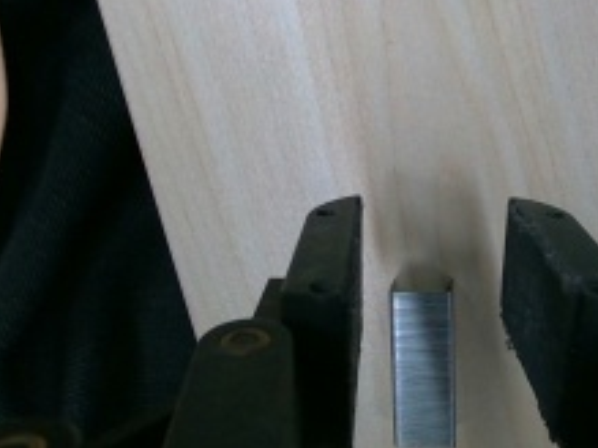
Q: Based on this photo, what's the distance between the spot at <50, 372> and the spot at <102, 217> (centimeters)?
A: 5.1 cm.
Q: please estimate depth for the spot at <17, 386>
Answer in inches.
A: 7.0 in.
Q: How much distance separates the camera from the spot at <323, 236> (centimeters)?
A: 8.6 cm.
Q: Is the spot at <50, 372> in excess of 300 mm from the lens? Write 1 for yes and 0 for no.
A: 0
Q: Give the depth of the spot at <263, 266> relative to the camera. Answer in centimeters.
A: 13.4 cm.
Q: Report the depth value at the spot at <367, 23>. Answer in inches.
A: 4.7 in.
